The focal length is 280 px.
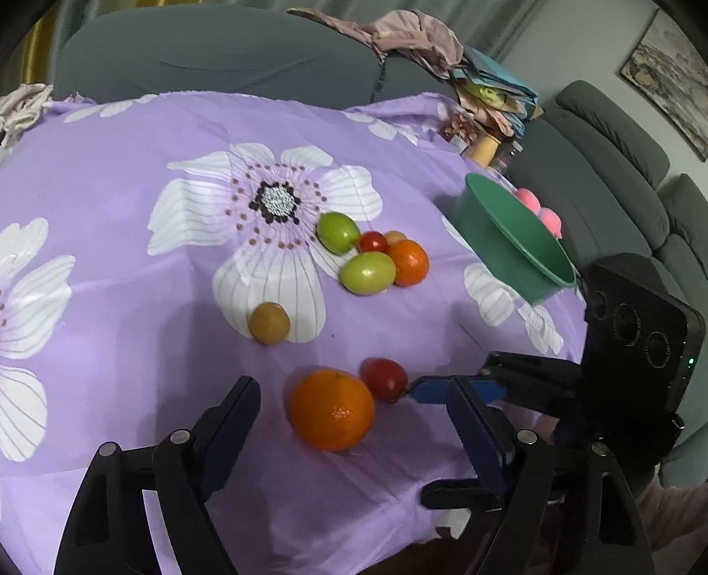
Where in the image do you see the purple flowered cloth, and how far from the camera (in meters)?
[127,182], 0.196 meters

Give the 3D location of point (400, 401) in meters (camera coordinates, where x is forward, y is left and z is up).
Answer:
(0.178, -0.032, -0.077)

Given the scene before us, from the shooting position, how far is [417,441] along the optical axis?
153 mm

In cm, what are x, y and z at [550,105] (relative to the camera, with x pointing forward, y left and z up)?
(83.1, -86.5, 82.9)

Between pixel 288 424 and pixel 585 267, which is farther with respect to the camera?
pixel 585 267

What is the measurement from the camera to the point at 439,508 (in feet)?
0.286

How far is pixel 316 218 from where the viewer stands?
0.266 m

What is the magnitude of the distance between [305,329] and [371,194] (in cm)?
18.4

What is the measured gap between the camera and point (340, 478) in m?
0.121

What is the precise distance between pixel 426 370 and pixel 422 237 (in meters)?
0.153

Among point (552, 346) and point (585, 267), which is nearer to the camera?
point (552, 346)

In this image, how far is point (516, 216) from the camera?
40.1 centimetres

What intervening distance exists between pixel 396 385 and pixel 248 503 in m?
0.115

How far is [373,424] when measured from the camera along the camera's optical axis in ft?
0.520

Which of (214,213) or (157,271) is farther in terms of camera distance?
(214,213)

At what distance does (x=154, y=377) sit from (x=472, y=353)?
0.242 meters

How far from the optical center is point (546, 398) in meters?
0.133

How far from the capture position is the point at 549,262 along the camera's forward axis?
14.43 inches
